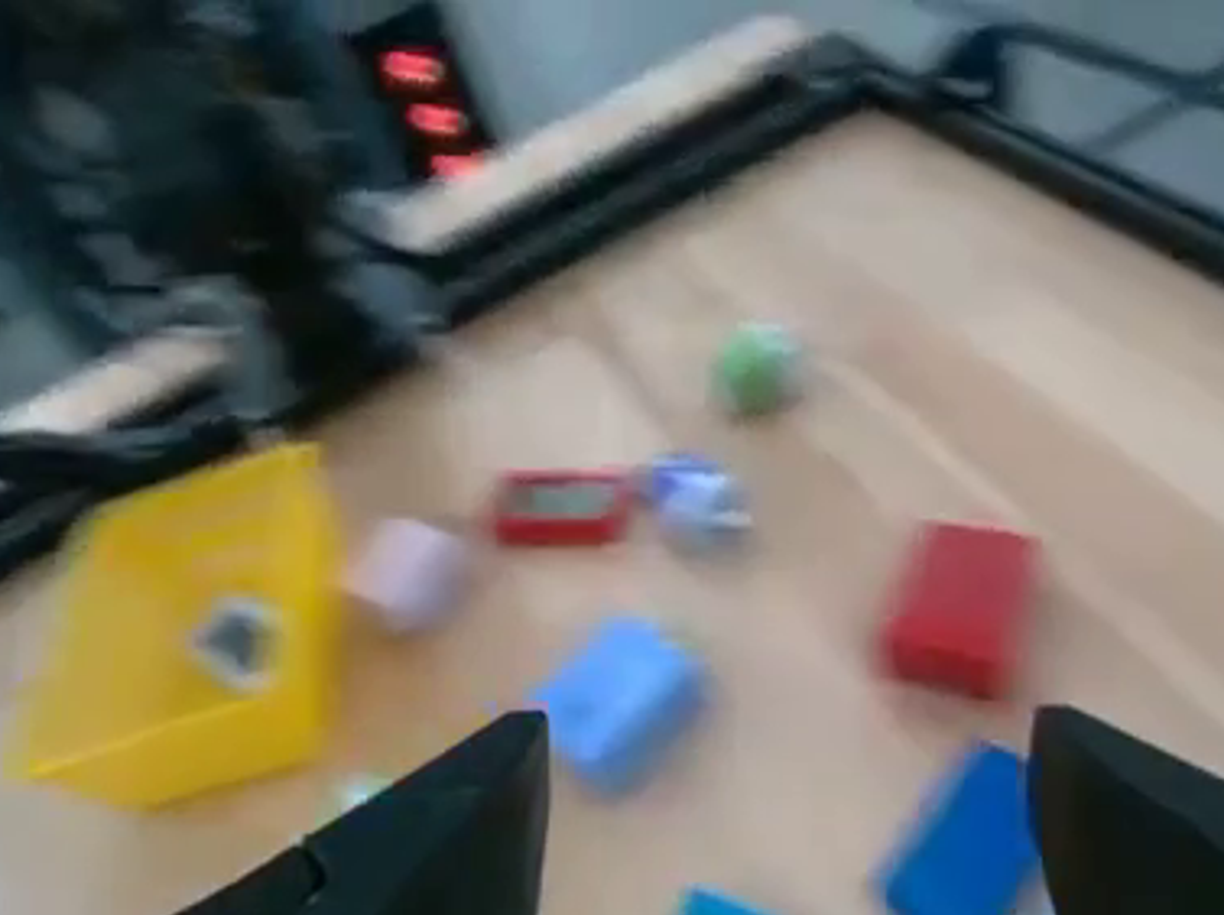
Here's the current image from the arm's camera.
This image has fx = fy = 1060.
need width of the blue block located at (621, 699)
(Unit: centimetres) Approximately 5.8cm
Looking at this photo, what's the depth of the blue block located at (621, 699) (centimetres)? Approximately 37.8cm
